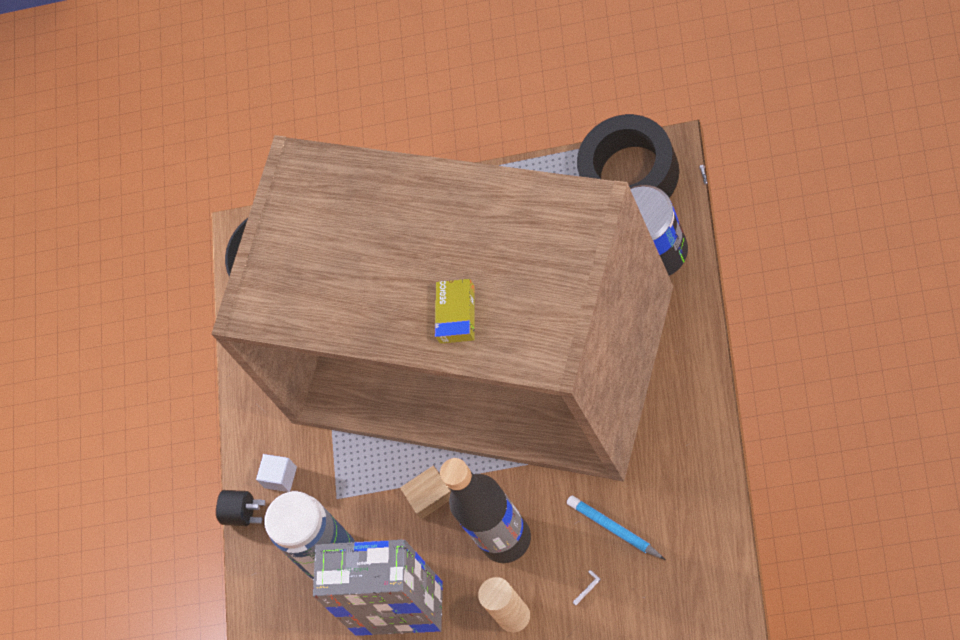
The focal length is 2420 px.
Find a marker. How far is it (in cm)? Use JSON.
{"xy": [613, 526], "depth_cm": 272.9}
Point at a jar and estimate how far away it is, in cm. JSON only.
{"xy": [302, 528], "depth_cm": 267.6}
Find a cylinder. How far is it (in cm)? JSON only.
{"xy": [504, 604], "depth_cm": 264.2}
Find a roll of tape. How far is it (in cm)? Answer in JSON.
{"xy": [627, 137], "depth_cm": 290.2}
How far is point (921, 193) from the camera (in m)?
3.65
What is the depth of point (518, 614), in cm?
268.5
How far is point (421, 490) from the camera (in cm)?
279.4
